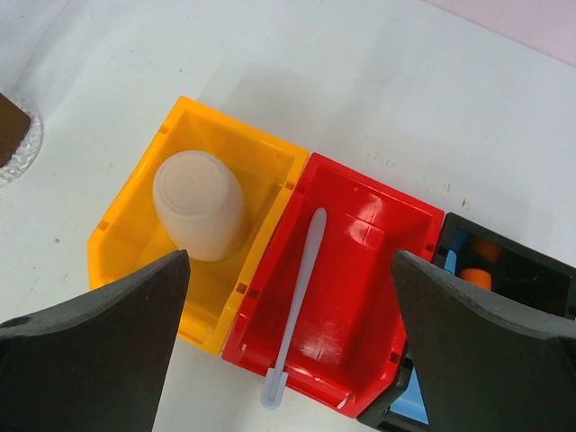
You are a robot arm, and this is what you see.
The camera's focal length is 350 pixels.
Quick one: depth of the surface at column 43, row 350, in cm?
That's 6.3 cm.
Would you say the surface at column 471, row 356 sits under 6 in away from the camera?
yes
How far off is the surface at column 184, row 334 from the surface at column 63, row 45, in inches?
Somewhere around 13.6 in.
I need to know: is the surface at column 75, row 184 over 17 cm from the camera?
yes
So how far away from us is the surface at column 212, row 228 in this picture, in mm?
Depth: 257 mm.
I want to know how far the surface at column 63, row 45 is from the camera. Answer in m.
It's 0.385 m away.
